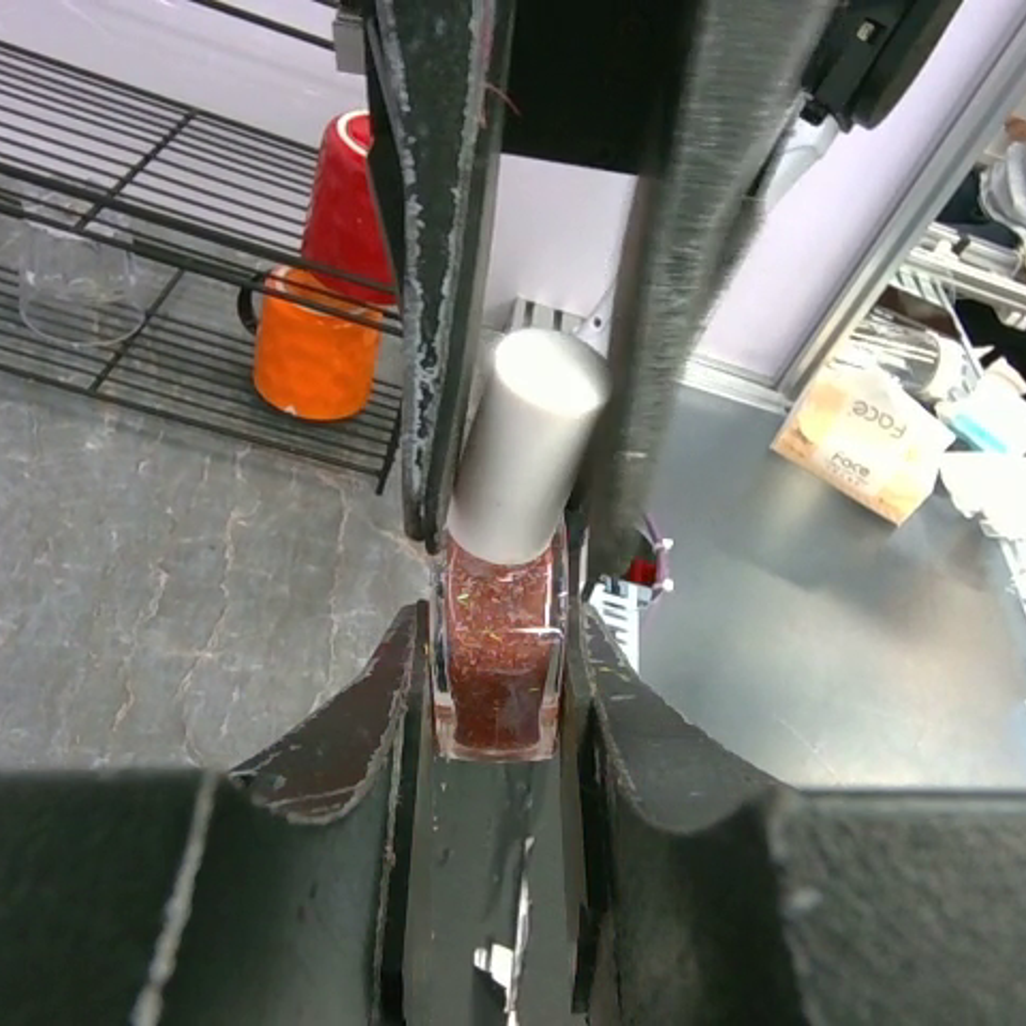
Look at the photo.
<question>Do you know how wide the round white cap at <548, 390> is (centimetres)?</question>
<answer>1.5 centimetres</answer>
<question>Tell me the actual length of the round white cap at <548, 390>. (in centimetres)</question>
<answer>3.4 centimetres</answer>
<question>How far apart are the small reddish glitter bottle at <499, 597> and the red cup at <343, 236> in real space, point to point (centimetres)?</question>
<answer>43.2 centimetres</answer>
